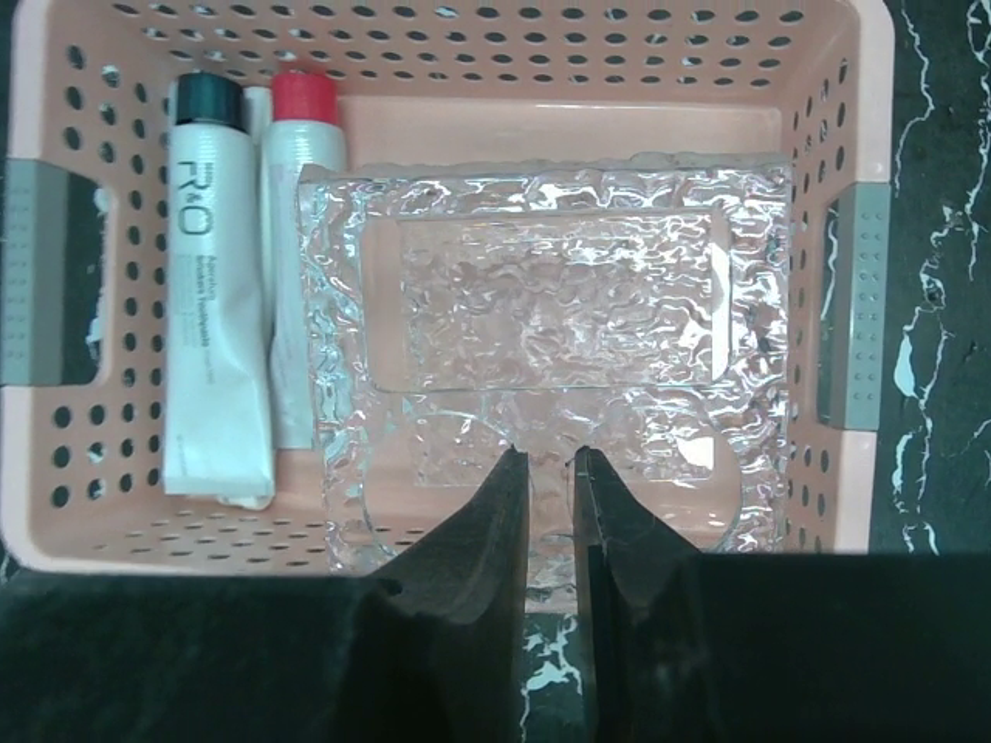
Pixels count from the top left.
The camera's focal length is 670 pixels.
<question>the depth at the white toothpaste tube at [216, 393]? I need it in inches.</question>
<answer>about 11.0 inches</answer>
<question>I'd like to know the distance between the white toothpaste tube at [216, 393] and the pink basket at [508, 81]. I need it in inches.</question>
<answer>about 7.1 inches</answer>
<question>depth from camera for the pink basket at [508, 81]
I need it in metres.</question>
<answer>about 0.284 metres</answer>
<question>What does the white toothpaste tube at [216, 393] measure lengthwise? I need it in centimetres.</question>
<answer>about 17.5 centimetres</answer>
